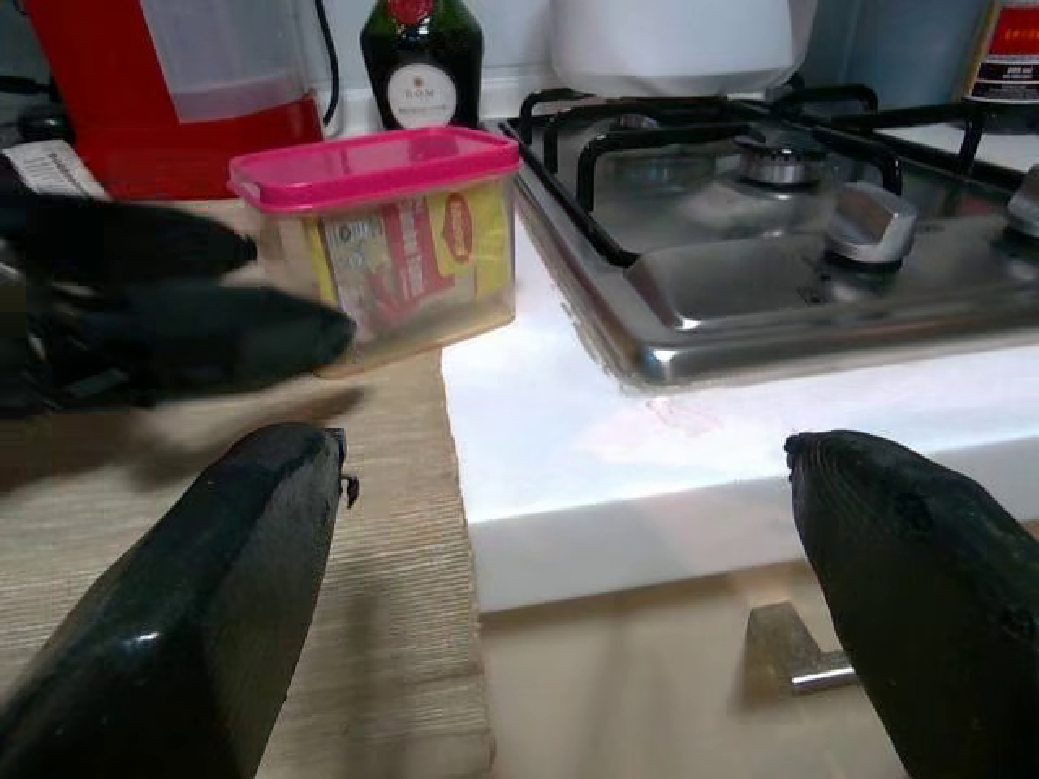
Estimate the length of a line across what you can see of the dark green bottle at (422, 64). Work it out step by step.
Physical size ≈ 9.4 cm
Endpoints: (366, 64), (481, 64)
Size in the image = 481 − 366 = 115 px
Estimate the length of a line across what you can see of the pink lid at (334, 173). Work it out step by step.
Physical size ≈ 9.4 cm
Endpoints: (233, 189), (517, 147)
Size in the image = √((517 − 233)² + (189 − 147)²) = 287 px
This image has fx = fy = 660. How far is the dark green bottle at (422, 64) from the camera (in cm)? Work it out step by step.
Depth = focal length × physical size ÷ size in the image = 660 × 9.4 ÷ 115 = 53.9 cm
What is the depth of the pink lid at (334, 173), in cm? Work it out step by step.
Depth = focal length × physical size ÷ size in the image = 660 × 9.4 ÷ 287 = 21.6 cm
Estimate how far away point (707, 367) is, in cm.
21.3
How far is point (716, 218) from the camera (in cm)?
32.8
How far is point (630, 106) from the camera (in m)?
0.460
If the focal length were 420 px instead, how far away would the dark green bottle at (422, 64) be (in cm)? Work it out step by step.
Depth = focal length × physical size ÷ size in the image = 420 × 9.4 ÷ 115 = 34.3 cm
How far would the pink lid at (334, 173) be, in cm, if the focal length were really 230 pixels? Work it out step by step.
Depth = focal length × physical size ÷ size in the image = 230 × 9.4 ÷ 287 = 7.5 cm
